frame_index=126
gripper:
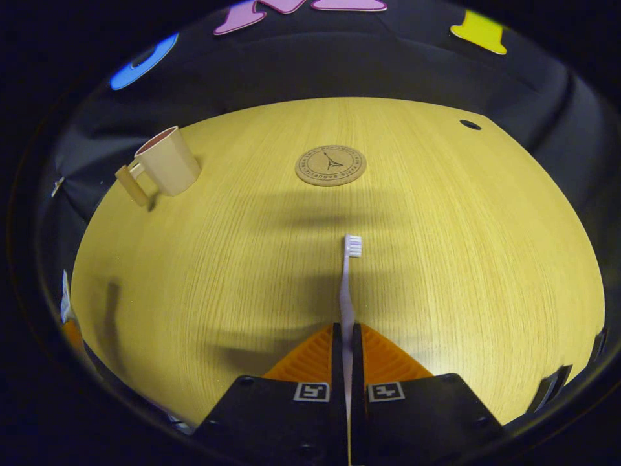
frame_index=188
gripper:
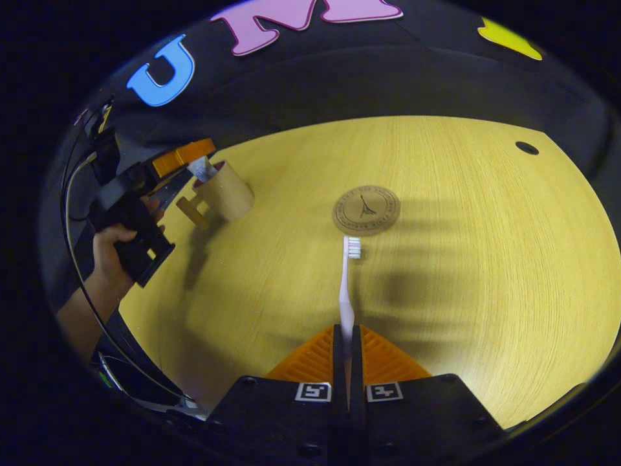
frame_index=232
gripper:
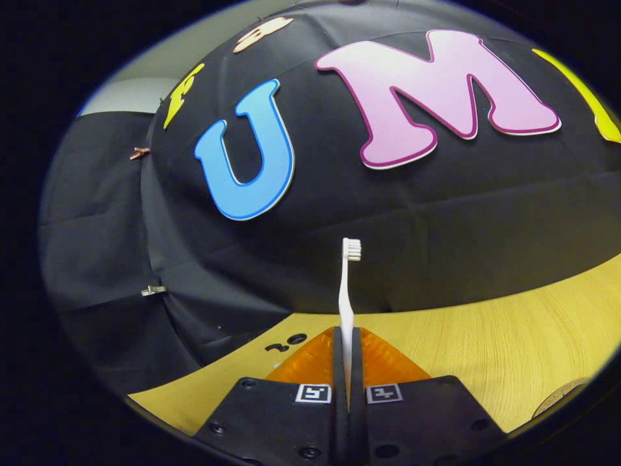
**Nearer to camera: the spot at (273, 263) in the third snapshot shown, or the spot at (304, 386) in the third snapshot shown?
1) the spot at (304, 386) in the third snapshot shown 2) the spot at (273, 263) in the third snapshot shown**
1)

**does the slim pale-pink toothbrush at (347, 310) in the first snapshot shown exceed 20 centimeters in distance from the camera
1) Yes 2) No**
2)

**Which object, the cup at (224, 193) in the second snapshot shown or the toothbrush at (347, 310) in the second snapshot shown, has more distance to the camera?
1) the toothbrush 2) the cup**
2)

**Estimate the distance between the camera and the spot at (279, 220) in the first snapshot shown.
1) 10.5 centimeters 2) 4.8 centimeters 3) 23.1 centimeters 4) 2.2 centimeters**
3)

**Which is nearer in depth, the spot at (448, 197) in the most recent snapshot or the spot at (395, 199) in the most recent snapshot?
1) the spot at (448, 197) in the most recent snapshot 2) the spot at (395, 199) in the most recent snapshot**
1)

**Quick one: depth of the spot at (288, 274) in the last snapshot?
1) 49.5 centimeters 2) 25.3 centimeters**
1)

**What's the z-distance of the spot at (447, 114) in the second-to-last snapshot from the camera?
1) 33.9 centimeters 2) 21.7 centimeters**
1)

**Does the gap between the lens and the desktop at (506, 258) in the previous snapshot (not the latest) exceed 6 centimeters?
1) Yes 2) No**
1)

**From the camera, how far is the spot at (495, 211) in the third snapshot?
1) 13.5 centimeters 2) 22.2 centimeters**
2)

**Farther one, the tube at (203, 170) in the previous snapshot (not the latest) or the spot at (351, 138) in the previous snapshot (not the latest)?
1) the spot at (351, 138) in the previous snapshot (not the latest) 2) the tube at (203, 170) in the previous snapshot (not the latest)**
1)

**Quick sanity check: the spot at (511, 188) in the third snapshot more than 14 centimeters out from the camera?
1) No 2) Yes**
2)

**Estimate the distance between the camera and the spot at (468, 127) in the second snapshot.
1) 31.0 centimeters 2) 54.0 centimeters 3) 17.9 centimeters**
1)

